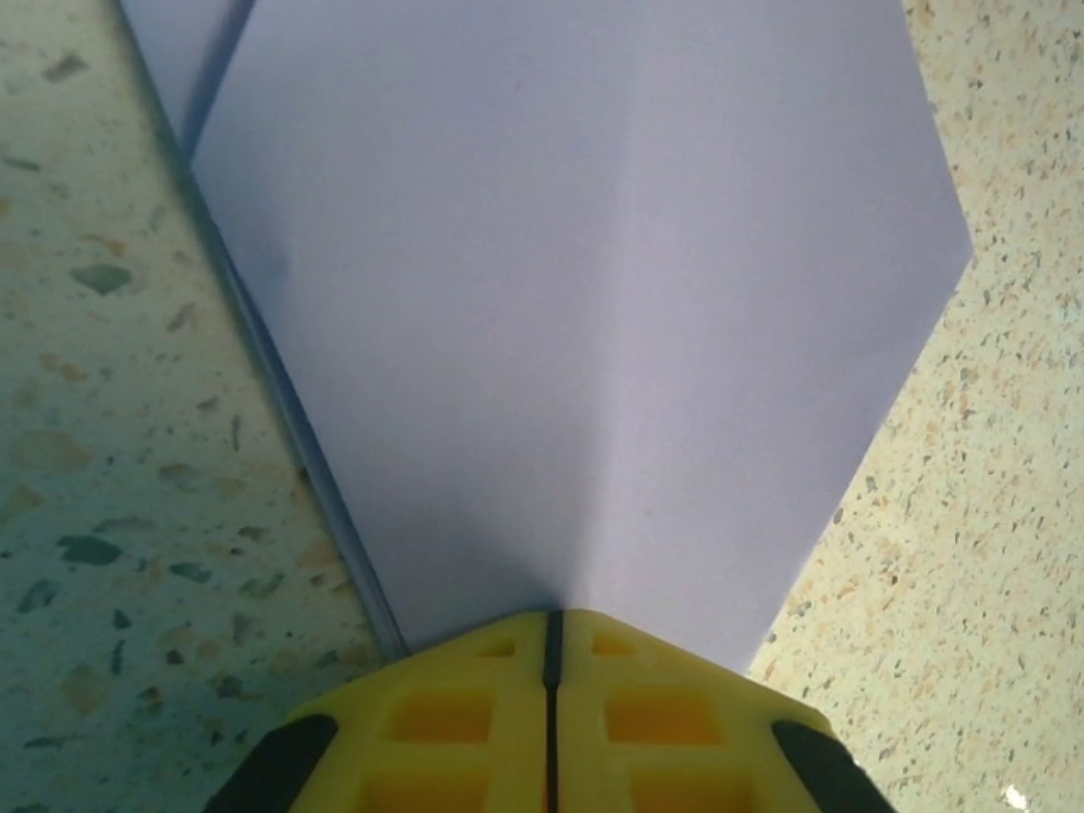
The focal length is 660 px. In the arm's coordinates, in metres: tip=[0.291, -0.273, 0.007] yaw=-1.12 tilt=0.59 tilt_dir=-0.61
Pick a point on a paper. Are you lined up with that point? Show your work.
Paper: pixel (600, 270)
Where the gripper would land: (547, 644)
Gap right in the image ≈ 0.007 m
Gap up in the image ≈ 0.052 m
Image right, in the arm's axes = (cos(yaw), sin(yaw)) = (cos(-1.12), sin(-1.12)) = (0.436, -0.900)
Image up, in the arm's axes = (-sin(yaw), cos(yaw)) = (0.900, 0.436)
Move = gap right × image right + gap up × image up = 0.007 × (0.436, -0.900) + 0.052 × (0.900, 0.436) = (0.050, 0.016) m
Goal = tip + move = (0.291, -0.273) + (0.050, 0.016) = (0.341, -0.257) m
Distance to move = √(0.050² + 0.016²) = 0.052 m
Lined up (within 0.02 m)? 0.052 ≥ 0.02, so no
